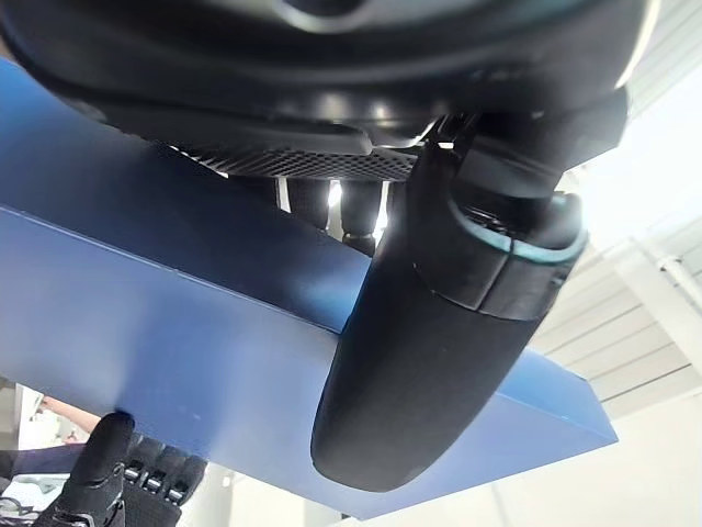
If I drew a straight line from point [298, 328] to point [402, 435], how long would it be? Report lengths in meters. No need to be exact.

Around 0.04 m.

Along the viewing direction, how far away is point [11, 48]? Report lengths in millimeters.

I'd estimate 41 mm.

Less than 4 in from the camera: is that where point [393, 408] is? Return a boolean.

true

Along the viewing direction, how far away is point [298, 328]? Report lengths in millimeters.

I'd say 93 mm.

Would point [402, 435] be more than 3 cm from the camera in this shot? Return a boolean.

true

